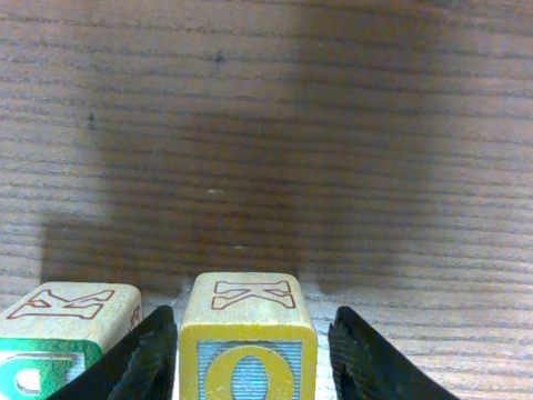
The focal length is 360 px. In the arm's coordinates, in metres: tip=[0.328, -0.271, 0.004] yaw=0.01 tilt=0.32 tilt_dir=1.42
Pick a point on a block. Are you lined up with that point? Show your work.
Block: at (249, 335)
Going straight down, the gripper lands at: (246, 328)
Error right in the image ≈ -0.001 m
Error up in the image ≈ 0.008 m
Image right, in the arm's axes = (cos(yaw), sin(yaw)) = (cos(0.01), sin(0.01)) = (1.000, 0.010)
Image up, in the arm's axes = (-sin(yaw), cos(yaw)) = (-0.010, 1.000)
Move = error right * image right + error up * image up = -0.001 * (1.000, 0.010) + 0.008 * (-0.010, 1.000) = (-0.001, 0.008) m
Target = tip + move = (0.328, -0.271) + (-0.001, 0.008) = (0.327, -0.263) m
Distance to move = sqrt((-0.001)^2 + 0.008^2) = 0.008 m
Lined up (within 0.02 m)? 0.008 < 0.02, so yes
